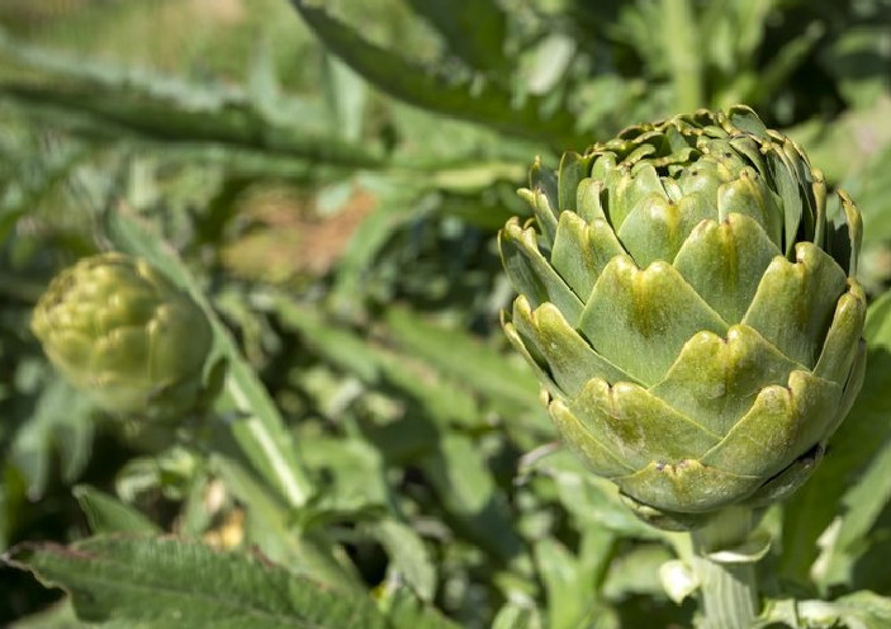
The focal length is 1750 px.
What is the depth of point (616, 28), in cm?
91.1
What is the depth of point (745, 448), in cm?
48.7
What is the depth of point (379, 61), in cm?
72.0
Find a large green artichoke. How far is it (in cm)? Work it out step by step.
Pixel: (690, 311)
Opposite edges: (652, 124), (728, 505)
Apparent size = sqrt((728 - 652)^2 + (505 - 124)^2) = 389 px
Actual size ≈ 10.8 cm
Depth = focal length * actual size / apparent size = 1750 * 10.8 / 389 = 48.6 cm
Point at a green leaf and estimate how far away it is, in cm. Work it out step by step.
Pixel: (240, 374)
Opposite edges: (123, 209), (306, 501)
Apparent size = sqrt((306 - 123)^2 + (501 - 209)^2) = 345 px
Actual size ≈ 13.7 cm
Depth = focal length * actual size / apparent size = 1750 * 13.7 / 345 = 69.5 cm
